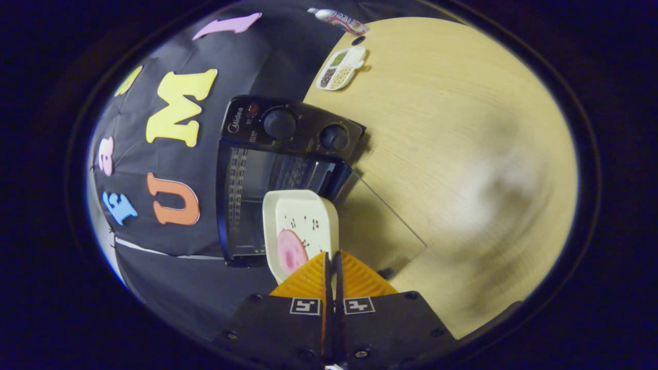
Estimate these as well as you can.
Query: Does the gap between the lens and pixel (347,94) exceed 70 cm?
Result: no
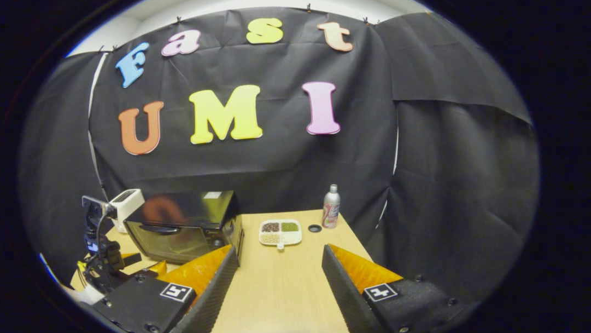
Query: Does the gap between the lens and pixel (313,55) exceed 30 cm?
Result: yes
